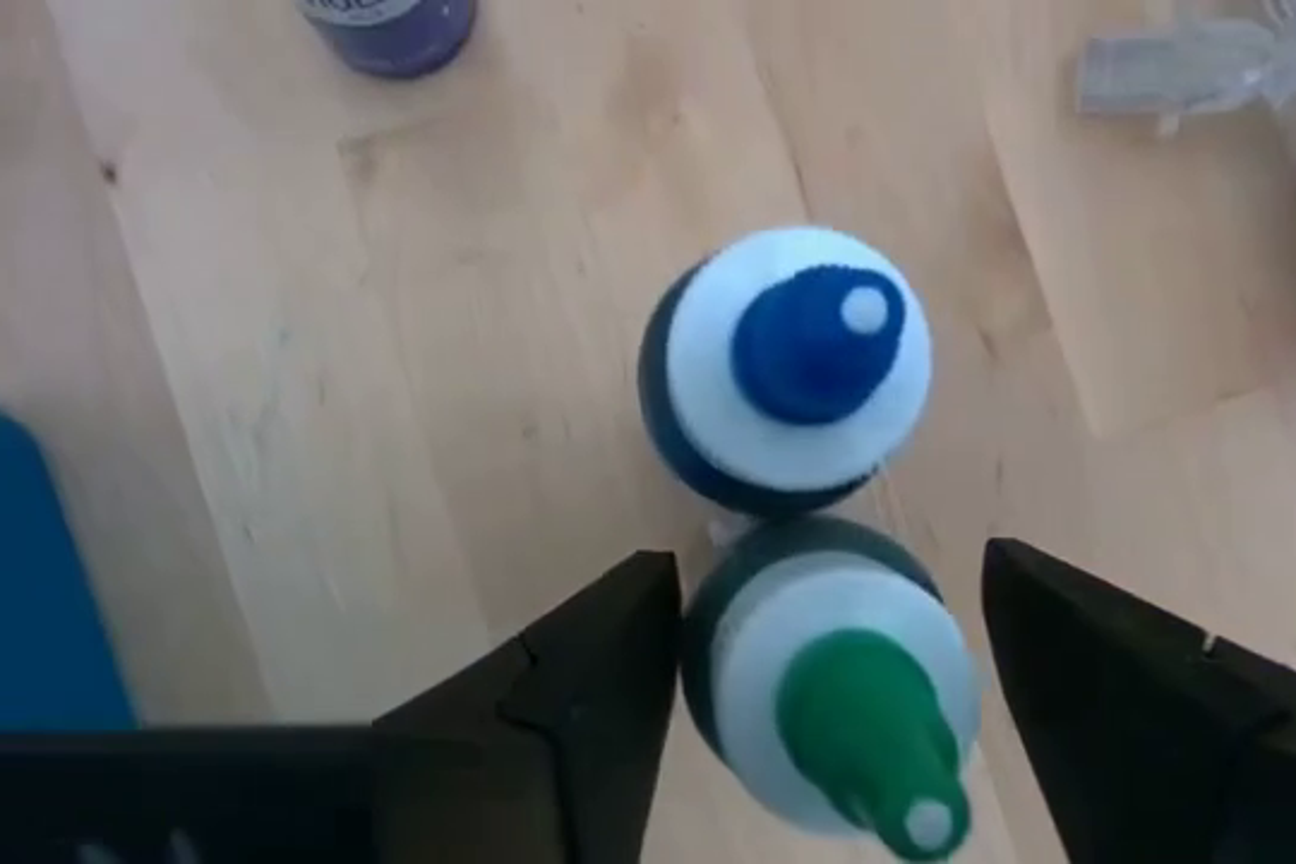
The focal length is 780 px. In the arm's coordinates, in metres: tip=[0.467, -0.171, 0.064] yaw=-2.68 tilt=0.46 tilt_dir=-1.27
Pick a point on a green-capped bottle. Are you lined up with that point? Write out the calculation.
Green-capped bottle: at (826, 685)
Spot straight below the gripper: (832, 566)
Offset right in the picture: about -0.006 m
Offset up in the picture: about -0.009 m
Picture right, in the arm's axes = (cos(yaw), sin(yaw)) = (cos(-2.68), sin(-2.68)) = (-0.895, -0.445)
Picture up, in the arm's axes = (-sin(yaw), cos(yaw)) = (0.445, -0.895)
Move = offset right * picture right + offset up * picture up = -0.006 * (-0.895, -0.445) + (-0.009) * (0.445, -0.895) = (0.001, 0.011) m
Target = tip + move = (0.467, -0.171) + (0.001, 0.011) = (0.468, -0.160) m
Length of the move = sqrt(0.001^2 + 0.011^2) = 0.011 m
Lined up (within 0.02 m)? 0.011 < 0.02, so yes
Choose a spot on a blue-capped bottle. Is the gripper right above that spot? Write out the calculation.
Blue-capped bottle: at (786, 368)
Spot straight below the gripper: (832, 566)
Offset right in the picture: about -0.011 m
Offset up in the picture: about 0.021 m
Picture right, in the arm's axes = (cos(yaw), sin(yaw)) = (cos(-2.68), sin(-2.68)) = (-0.895, -0.445)
Picture up, in the arm's axes = (-sin(yaw), cos(yaw)) = (0.445, -0.895)
Move = offset right * picture right + offset up * picture up = -0.011 * (-0.895, -0.445) + 0.021 * (0.445, -0.895) = (0.019, -0.014) m
Target = tip + move = (0.467, -0.171) + (0.019, -0.014) = (0.486, -0.185) m
Length of the move = sqrt(0.019^2 + (-0.014)^2) = 0.024 m
Lined up (within 0.02 m)? 0.024 >= 0.02, so no
